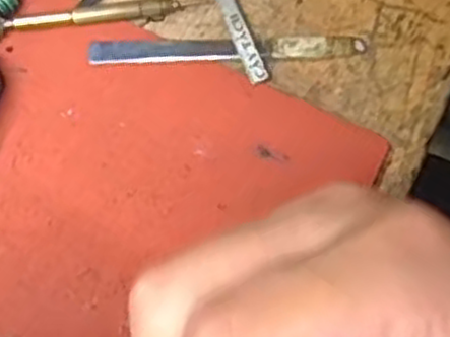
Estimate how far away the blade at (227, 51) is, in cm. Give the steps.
Endpoints: (88, 53), (367, 48)
Physical span ≈ 13.2 cm
Span in pixels = √((367 − 88)² + (53 − 48)²) = 279 px
Focal length ≈ 790 px
Distance from the camera = focal length × physical span ÷ span in pixels = 790 × 13.2 ÷ 279 = 37.4 cm
